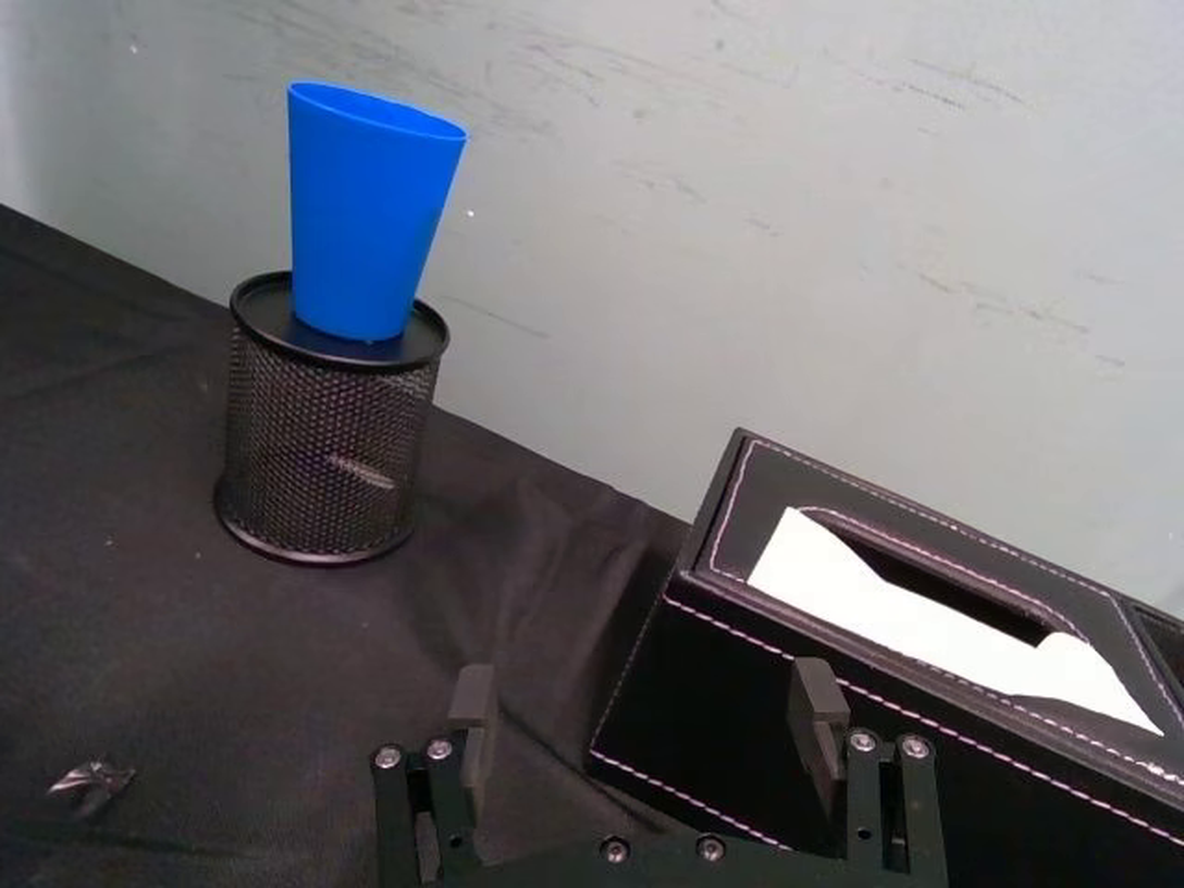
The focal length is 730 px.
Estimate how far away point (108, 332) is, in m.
0.405
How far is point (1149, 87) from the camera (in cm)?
51.2
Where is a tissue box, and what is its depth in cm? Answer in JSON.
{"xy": [962, 800], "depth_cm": 21.0}
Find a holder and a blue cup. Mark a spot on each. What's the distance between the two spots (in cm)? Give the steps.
Holder: at (335, 435), depth ≈ 27.1 cm
Blue cup: at (365, 208), depth ≈ 24.7 cm
Offset in the image plane ≈ 7.9 cm
Depth offset = 27.1 - 24.7 = 2.4 cm
Distance = sqrt(offset in the image plane^2 + depth offset^2) = sqrt(7.9^2 + 2.4^2) = 8.3 cm
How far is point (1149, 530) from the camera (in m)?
0.623
